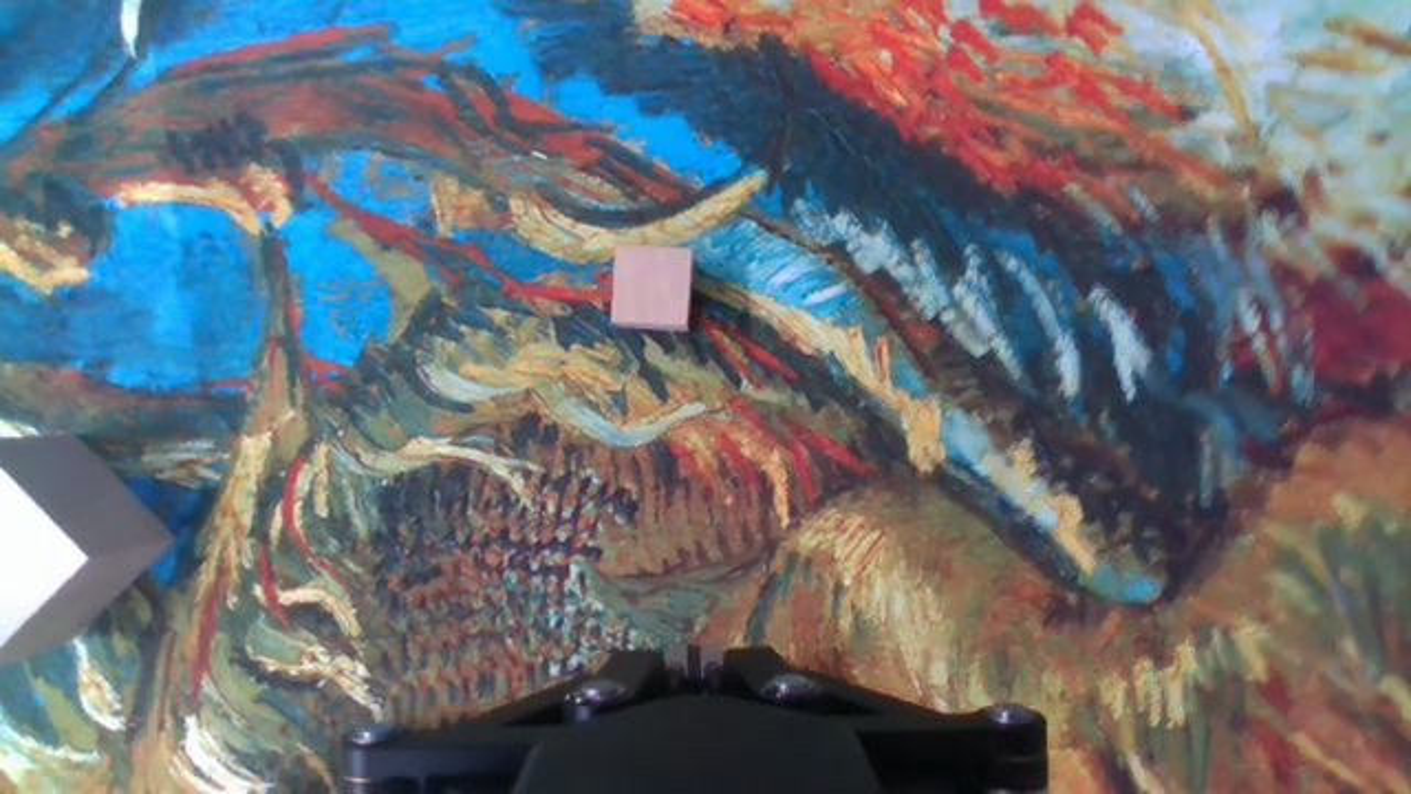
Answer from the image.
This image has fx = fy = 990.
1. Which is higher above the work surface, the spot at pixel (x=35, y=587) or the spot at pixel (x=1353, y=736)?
the spot at pixel (x=35, y=587)
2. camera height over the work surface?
roughly 15.9 inches
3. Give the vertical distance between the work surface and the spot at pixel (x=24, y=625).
roughly 2.2 inches
